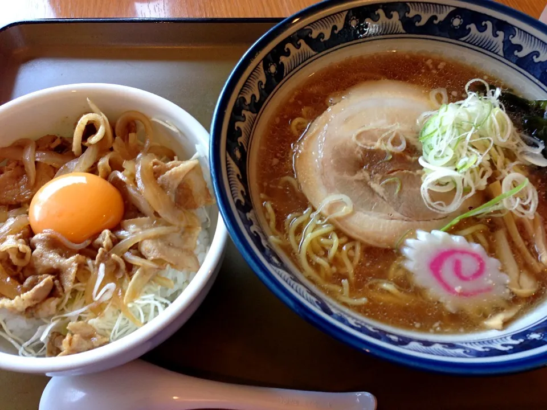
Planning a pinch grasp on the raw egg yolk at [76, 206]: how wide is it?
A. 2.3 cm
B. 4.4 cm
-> B
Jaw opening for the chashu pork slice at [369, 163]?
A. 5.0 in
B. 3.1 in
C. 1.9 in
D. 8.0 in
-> B
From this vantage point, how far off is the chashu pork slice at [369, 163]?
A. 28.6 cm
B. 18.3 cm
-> A
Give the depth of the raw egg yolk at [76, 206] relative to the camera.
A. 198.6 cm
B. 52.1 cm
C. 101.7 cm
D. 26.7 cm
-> D
